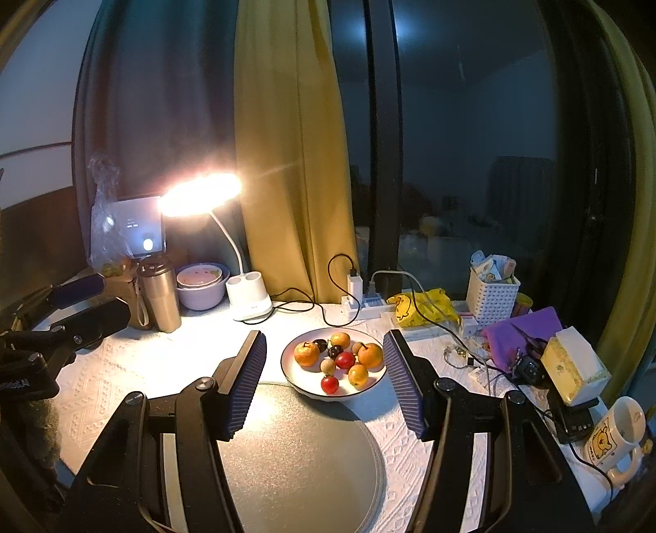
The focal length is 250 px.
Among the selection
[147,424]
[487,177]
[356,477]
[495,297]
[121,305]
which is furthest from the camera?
[487,177]

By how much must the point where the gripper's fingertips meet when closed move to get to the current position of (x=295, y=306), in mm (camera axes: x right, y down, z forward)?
(-72, 57, 480)

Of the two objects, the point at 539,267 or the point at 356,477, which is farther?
the point at 539,267

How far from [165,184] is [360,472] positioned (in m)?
0.725

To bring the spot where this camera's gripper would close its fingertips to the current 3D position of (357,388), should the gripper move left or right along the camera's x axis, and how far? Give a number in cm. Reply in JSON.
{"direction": "right", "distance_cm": 5.0}

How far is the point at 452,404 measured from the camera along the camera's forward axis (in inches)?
2.45

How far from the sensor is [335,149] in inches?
17.19

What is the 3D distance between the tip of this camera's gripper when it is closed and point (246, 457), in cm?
25.8

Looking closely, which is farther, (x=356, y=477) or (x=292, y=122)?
(x=292, y=122)

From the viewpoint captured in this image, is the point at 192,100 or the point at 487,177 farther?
the point at 487,177

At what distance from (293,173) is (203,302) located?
360 millimetres

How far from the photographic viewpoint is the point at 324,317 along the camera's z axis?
0.566 metres

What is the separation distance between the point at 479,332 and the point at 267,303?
483 millimetres

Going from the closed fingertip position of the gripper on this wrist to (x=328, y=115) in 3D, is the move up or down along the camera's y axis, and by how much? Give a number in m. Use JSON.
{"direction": "up", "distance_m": 0.324}

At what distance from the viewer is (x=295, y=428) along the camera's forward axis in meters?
0.297

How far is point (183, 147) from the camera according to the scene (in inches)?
19.73

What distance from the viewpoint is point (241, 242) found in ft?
1.988

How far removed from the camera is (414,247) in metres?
0.628

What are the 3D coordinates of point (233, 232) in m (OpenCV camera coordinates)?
(-0.214, -0.084, 0.562)

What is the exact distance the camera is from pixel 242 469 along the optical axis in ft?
0.749

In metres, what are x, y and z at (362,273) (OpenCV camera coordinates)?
(0.096, 0.012, 0.636)

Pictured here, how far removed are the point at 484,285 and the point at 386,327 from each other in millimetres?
224

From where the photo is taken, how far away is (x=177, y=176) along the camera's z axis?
534mm

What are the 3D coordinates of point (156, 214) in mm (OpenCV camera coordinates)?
(-450, -144, 558)

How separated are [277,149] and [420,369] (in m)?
0.459

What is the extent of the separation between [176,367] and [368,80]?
2.394 feet

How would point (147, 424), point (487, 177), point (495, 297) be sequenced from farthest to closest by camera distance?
point (487, 177), point (495, 297), point (147, 424)
